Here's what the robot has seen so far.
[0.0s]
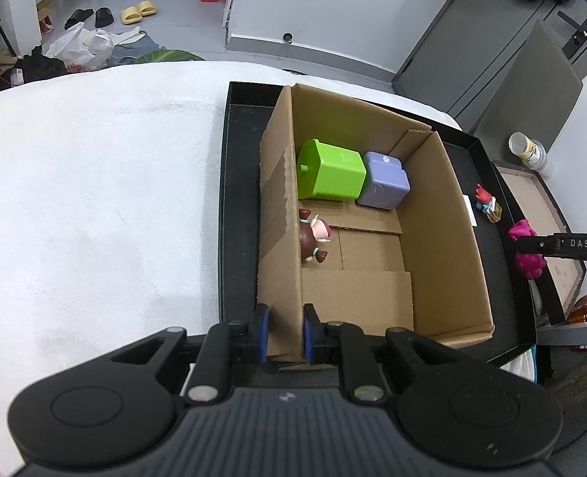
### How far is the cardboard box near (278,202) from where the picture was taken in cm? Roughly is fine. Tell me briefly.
18 cm from the camera.

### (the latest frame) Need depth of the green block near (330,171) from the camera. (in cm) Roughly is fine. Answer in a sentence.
It's about 24 cm away.

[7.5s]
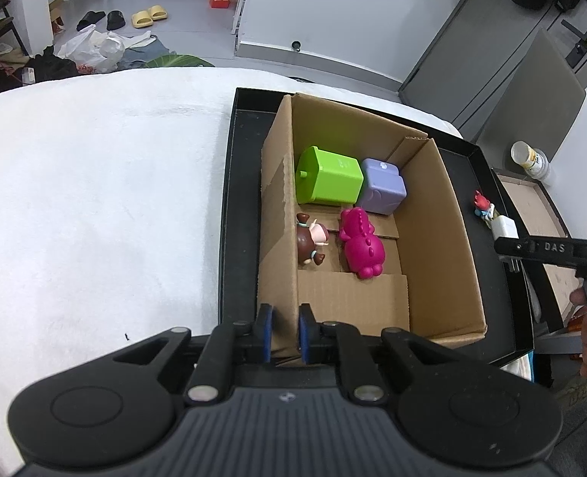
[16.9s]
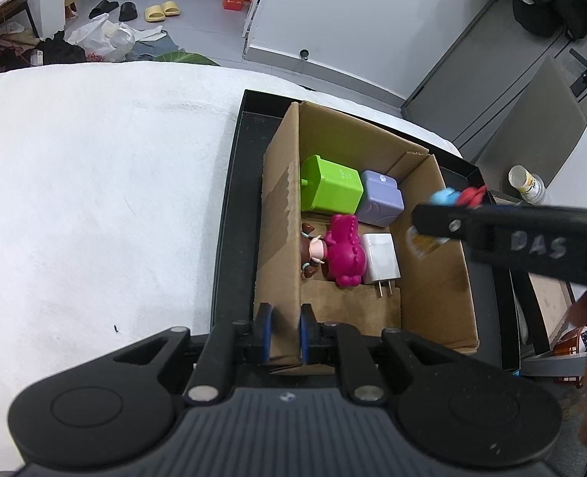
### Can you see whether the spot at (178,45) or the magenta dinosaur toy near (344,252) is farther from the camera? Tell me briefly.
the spot at (178,45)

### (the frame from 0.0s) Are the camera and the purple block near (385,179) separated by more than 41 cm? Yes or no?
no

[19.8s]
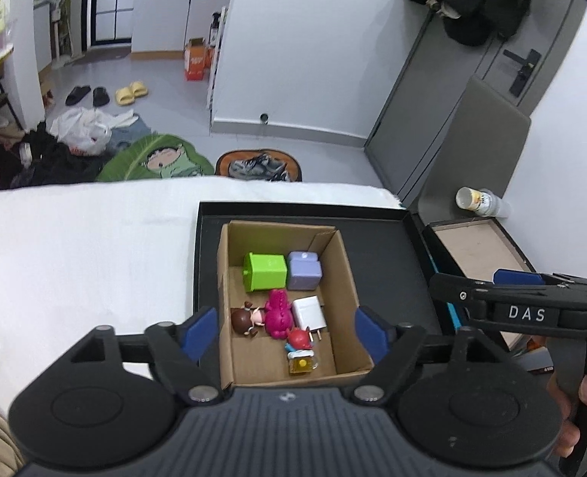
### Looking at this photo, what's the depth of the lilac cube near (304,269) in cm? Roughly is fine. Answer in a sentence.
The lilac cube near (304,269) sits about 40 cm away.

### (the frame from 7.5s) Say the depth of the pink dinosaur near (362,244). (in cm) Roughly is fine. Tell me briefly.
Somewhere near 25 cm.

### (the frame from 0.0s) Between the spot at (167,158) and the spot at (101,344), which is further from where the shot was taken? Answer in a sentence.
The spot at (167,158) is more distant.

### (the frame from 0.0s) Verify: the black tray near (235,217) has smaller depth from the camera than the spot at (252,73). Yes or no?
yes

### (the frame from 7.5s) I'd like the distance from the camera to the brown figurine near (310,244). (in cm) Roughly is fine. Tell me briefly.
About 24 cm.

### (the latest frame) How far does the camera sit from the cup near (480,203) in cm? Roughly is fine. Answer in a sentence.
Its depth is about 69 cm.

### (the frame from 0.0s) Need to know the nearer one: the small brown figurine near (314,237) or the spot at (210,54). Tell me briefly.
The small brown figurine near (314,237), I think.

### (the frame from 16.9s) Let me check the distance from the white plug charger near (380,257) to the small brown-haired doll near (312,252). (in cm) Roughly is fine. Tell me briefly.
7 cm

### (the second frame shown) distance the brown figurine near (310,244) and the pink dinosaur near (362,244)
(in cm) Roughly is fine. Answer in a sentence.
It's about 5 cm.

